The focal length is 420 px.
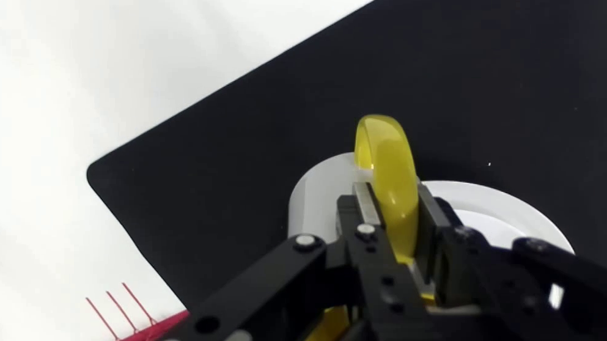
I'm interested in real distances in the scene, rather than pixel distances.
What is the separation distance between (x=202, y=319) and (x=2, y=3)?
348 millimetres

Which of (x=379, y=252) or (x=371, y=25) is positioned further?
(x=371, y=25)

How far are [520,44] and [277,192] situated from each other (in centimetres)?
21.2

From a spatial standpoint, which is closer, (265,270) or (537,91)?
(265,270)

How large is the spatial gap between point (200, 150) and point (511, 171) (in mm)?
247

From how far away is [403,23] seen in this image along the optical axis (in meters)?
0.285

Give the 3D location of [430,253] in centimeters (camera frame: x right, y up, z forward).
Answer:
(4.2, -2.7, 13.7)

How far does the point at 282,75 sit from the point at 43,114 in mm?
213

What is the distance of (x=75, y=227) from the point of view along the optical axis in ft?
1.340

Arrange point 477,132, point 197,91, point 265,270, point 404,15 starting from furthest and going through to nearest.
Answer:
1. point 197,91
2. point 477,132
3. point 404,15
4. point 265,270

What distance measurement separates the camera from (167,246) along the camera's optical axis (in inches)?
15.68

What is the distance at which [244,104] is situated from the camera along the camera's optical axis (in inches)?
12.87

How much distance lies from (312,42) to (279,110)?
5.8 cm

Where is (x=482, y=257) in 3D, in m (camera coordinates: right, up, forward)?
(0.047, -0.023, 0.109)

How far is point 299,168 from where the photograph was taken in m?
0.343

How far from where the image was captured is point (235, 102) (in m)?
0.327

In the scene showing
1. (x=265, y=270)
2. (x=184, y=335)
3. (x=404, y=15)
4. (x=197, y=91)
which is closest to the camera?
(x=184, y=335)

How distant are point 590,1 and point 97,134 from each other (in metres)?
0.380

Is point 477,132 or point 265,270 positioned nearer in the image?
point 265,270

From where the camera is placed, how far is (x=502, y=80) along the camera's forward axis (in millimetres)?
291

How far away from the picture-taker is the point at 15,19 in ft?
1.067

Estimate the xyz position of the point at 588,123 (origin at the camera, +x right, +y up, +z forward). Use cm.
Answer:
(20.3, 3.3, 29.5)

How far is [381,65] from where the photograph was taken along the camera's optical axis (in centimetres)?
29.9
